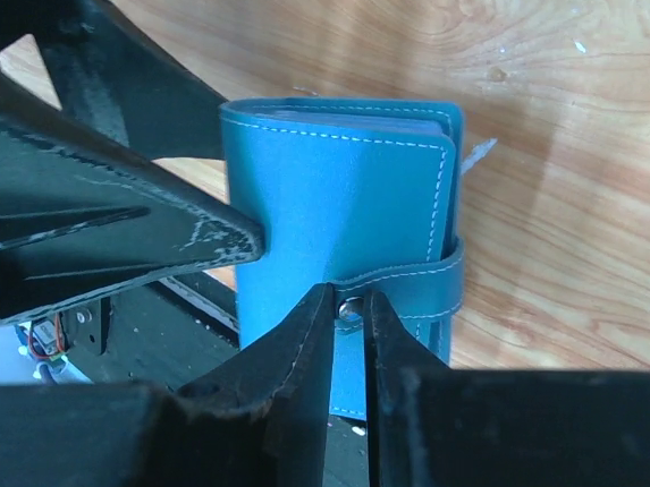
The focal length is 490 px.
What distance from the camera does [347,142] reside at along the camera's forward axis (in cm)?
13.2

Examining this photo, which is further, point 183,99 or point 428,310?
point 183,99

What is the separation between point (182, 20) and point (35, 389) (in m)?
0.247

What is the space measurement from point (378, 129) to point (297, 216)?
0.118ft

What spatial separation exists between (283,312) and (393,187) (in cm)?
5.8

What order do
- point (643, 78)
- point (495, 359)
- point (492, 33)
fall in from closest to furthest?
point (643, 78) < point (492, 33) < point (495, 359)

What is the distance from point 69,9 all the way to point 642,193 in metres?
0.201

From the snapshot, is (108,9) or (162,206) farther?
(108,9)

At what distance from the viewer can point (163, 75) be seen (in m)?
0.189

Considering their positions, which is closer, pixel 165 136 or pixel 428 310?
pixel 428 310

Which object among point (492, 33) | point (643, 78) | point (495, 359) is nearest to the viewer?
point (643, 78)

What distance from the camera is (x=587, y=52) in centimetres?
14.5

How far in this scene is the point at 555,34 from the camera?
0.490 feet

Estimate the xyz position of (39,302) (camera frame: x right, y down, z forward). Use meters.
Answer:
(-0.081, 0.017, 0.145)

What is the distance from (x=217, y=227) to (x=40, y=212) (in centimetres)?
4.5

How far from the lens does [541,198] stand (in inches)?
6.51

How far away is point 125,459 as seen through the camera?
0.113ft

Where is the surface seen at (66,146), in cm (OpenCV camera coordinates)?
(-6.2, -2.4, 12.3)

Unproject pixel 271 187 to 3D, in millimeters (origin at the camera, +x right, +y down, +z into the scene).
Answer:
(-15, -17, 146)

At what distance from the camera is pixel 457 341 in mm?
201

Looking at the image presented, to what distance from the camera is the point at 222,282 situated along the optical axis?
28.4 centimetres

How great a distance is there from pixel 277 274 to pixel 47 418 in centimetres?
12.4

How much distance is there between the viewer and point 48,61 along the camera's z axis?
0.185 m
